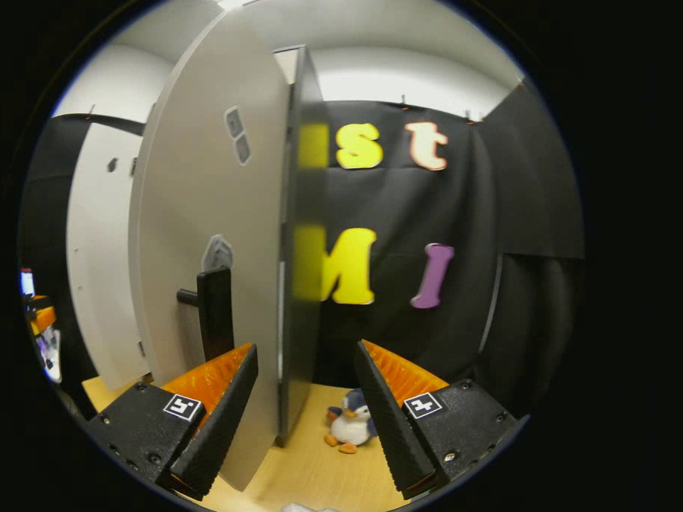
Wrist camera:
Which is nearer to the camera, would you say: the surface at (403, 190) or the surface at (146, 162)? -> the surface at (146, 162)
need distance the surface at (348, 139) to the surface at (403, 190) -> 13.4 inches
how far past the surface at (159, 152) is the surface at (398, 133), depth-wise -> 29.7 inches
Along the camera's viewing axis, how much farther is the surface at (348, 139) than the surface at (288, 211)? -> 21.5 inches
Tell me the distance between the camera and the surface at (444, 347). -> 35.7 inches
